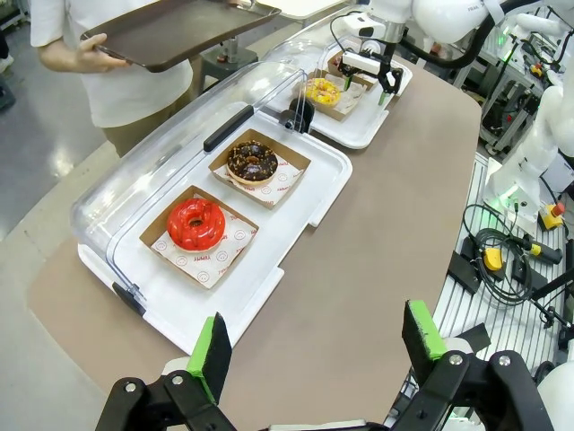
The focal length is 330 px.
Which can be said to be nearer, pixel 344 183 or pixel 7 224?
pixel 344 183

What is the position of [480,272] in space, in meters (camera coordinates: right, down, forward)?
(0.482, 0.132, 0.702)

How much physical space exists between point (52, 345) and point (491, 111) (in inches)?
128.29

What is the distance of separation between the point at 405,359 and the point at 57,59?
0.872 metres

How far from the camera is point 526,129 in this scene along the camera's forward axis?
1.803 m

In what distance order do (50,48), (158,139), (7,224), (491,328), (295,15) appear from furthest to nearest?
(7,224), (295,15), (491,328), (50,48), (158,139)

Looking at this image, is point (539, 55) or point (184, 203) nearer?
point (184, 203)

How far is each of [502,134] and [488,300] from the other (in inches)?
75.98

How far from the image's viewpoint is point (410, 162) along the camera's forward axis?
68.5 centimetres

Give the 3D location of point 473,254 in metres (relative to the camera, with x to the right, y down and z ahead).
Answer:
(0.479, 0.089, 0.733)

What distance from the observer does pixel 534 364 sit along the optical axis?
605mm

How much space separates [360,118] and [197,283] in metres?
0.521

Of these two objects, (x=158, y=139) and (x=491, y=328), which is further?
(x=491, y=328)

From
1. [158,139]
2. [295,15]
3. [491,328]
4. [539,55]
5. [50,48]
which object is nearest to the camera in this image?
[158,139]

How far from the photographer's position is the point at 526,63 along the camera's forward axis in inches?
67.58

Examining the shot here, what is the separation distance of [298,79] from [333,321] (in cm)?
40.5

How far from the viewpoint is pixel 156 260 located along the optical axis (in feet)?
1.582

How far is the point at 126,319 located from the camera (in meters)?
0.434

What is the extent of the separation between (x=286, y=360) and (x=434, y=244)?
353 mm

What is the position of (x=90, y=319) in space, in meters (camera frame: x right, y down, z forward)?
(-0.303, 0.154, 0.422)

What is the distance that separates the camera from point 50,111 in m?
1.831

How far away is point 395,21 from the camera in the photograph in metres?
0.528

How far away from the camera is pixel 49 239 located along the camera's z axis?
4.473 ft
